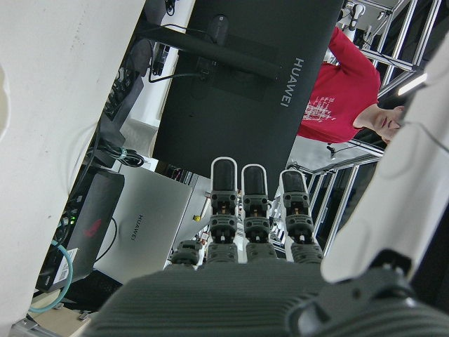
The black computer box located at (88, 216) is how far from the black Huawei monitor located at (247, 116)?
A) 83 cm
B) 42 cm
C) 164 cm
B
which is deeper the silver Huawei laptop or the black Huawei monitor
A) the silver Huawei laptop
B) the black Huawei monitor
A
